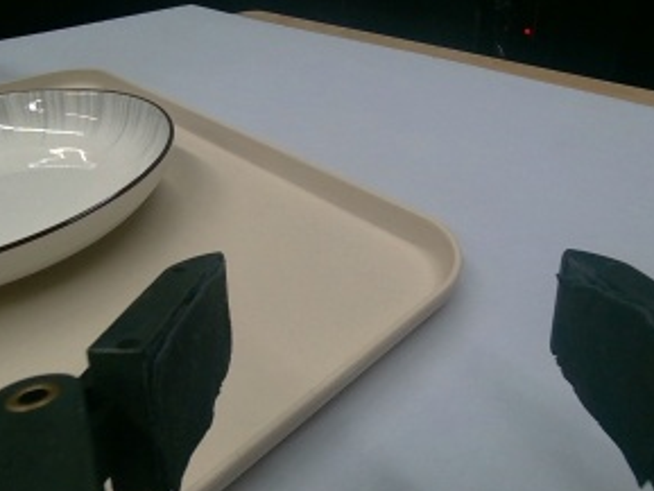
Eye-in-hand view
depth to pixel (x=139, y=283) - 20 centimetres.
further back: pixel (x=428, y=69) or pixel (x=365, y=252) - Pixel (x=428, y=69).
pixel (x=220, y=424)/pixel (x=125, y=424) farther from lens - Pixel (x=220, y=424).
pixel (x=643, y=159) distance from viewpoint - 27 centimetres.
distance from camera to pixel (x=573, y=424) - 14 centimetres.
